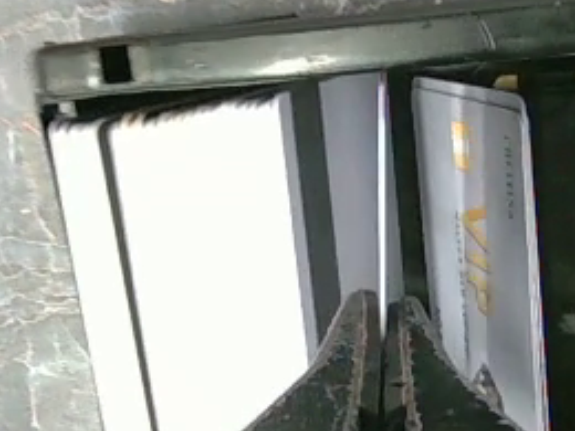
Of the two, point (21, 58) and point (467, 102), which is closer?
point (467, 102)

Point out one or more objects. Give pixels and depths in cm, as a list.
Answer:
- credit cards [204,272]: 19.3 cm
- leaning card [481,259]: 19.6 cm

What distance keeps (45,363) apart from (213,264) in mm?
123

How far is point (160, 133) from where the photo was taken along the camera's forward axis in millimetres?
188

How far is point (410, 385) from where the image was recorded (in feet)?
0.332

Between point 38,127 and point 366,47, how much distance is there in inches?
5.91

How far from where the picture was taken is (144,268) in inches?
7.83

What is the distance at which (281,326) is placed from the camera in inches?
7.42

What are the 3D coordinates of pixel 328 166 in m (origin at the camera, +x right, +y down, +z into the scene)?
(0.010, -0.011, 0.197)

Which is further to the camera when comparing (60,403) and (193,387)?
(60,403)

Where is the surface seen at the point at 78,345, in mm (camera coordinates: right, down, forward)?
(-65, 41, 284)

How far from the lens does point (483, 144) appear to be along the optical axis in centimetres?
18.6

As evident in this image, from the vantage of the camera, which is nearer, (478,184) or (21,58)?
(478,184)

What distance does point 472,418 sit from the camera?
90 mm

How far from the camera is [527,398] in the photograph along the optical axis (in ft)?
0.611

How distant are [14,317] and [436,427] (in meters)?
0.226

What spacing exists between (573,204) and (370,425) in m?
0.125

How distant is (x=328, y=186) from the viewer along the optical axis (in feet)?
0.646
